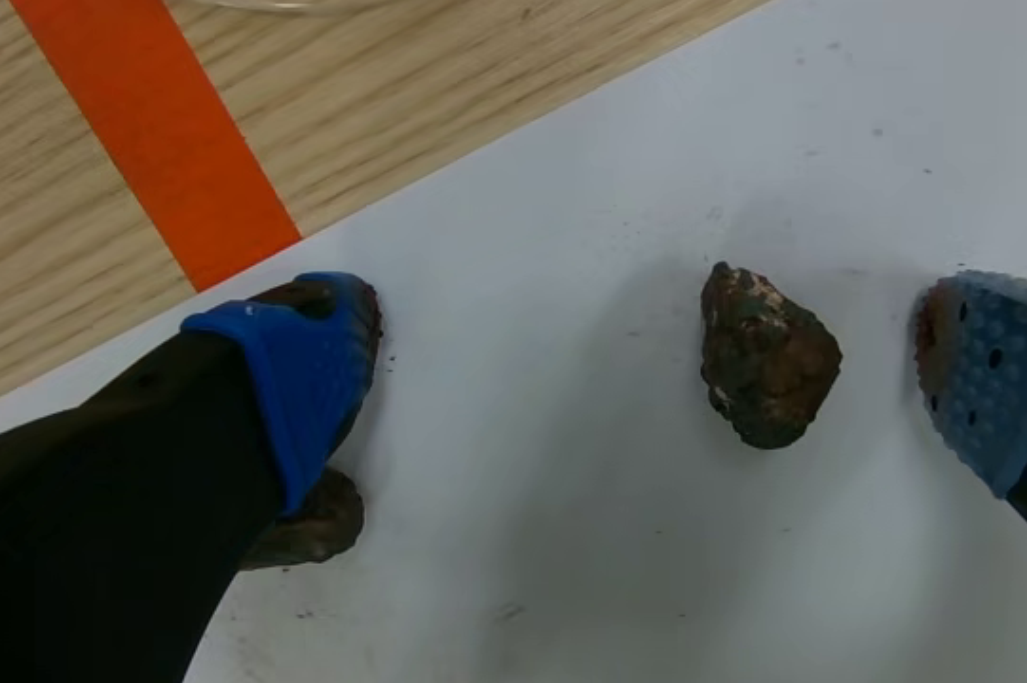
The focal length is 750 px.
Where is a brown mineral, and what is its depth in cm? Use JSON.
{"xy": [771, 361], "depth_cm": 10.0}
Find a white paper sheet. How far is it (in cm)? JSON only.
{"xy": [585, 572], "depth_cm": 13.1}
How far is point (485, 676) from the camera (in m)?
0.138
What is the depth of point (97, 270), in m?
0.118
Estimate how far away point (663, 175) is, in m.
0.112
